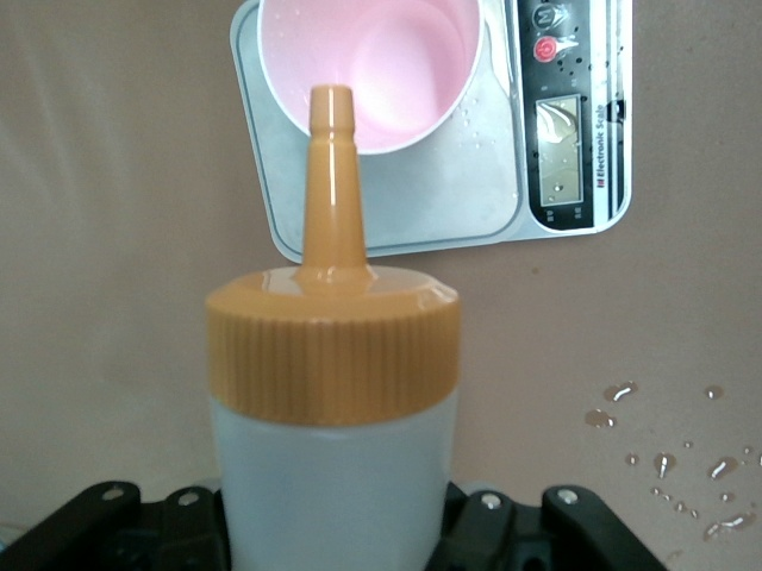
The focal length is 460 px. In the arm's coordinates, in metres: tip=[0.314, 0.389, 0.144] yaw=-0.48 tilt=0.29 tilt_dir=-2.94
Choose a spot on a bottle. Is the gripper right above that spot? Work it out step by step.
Bottle: pixel (335, 350)
Where the gripper would land: (416, 311)
Error right in the picture ≈ 0.015 m (measured parallel to the ground, though from here the point appears left of the landing spot)
Error up in the picture ≈ 0.070 m (measured parallel to the ground, though from here the point appears below the landing spot)
Picture right, in the arm's axes = (cos(yaw), sin(yaw)) = (cos(-0.48), sin(-0.48)) = (0.887, -0.462)
Picture up, in the arm's axes = (-sin(yaw), cos(yaw)) = (0.462, 0.887)
Move = error right × picture right + error up × picture up = 0.015 × (0.887, -0.462) + 0.070 × (0.462, 0.887) = (0.046, 0.055) m
New position = tip + move = (0.314, 0.389) + (0.046, 0.055) = (0.360, 0.444) m
Distance to move = √(0.046² + 0.055²) = 0.072 m
Lined up (within 0.02 m)? 0.072 ≥ 0.02, so no
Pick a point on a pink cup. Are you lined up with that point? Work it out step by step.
Pink cup: pixel (406, 54)
Where the gripper would land: (416, 311)
Error right in the picture ≈ 0.000 m
Error up in the picture ≈ 0.149 m
Picture right, in the arm's axes = (cos(yaw), sin(yaw)) = (cos(-0.48), sin(-0.48)) = (0.887, -0.462)
Picture up, in the arm's axes = (-sin(yaw), cos(yaw)) = (0.462, 0.887)
Move = error right × picture right + error up × picture up = 0.000 × (0.887, -0.462) + 0.149 × (0.462, 0.887) = (0.069, 0.132) m
New position = tip + move = (0.314, 0.389) + (0.069, 0.132) = (0.383, 0.521) m
Distance to move = √(0.069² + 0.132²) = 0.149 m
Lined up (within 0.02 m)? 0.149 ≥ 0.02, so no
